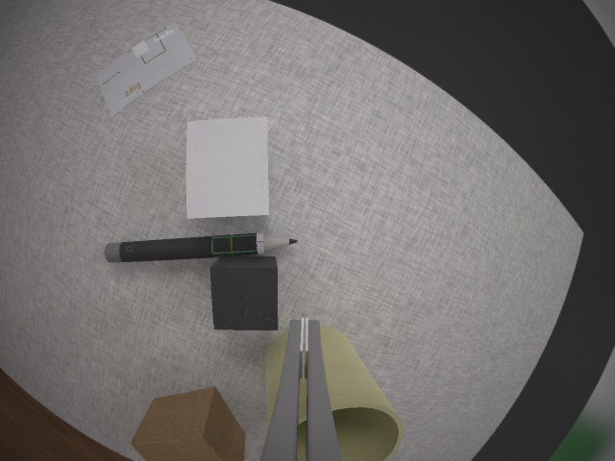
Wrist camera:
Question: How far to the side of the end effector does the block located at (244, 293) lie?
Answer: 3.7 cm to the left.

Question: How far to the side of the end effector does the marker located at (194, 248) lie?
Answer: 7.6 cm to the left.

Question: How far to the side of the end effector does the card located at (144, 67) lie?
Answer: 13.6 cm to the left.

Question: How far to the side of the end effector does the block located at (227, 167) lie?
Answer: 4.3 cm to the left.

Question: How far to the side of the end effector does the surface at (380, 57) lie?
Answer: 6.4 cm to the right.

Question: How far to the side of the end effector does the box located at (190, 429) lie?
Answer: 8.1 cm to the left.

